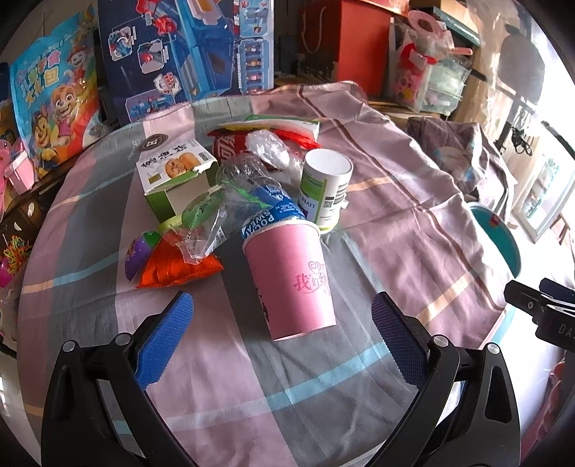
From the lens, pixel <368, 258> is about 24.0 cm away.
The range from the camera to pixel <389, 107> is 61.4 cm.
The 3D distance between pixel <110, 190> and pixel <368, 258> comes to 44.5 cm.
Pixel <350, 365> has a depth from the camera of 16.8 cm.
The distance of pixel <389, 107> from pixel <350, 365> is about 78.2 cm.
